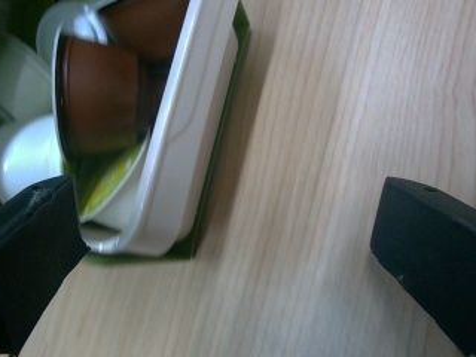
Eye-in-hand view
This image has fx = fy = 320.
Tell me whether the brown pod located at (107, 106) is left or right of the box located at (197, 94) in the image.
left
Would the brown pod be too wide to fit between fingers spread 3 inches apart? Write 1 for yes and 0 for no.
0
